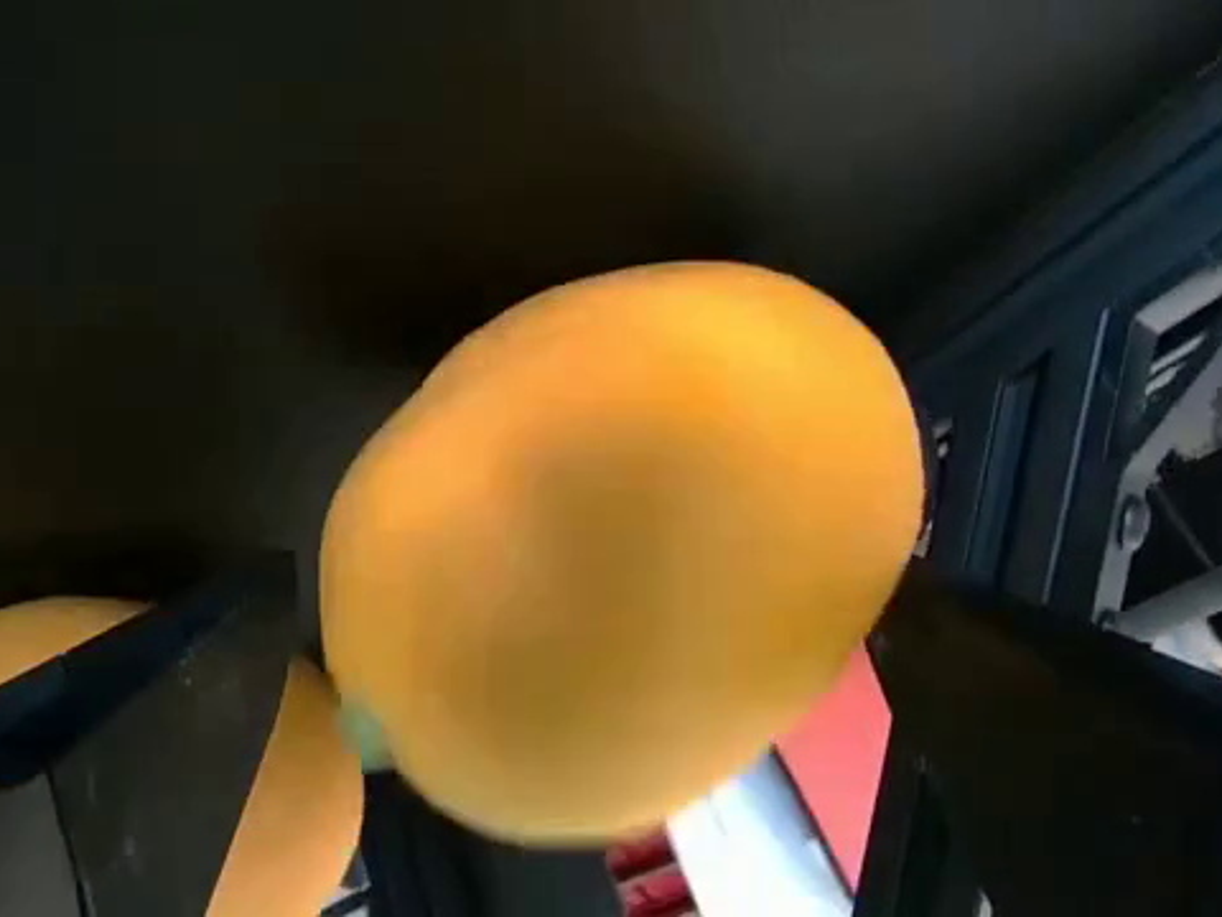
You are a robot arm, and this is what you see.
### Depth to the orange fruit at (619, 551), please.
8.2cm

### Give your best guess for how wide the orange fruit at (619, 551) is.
7.3cm

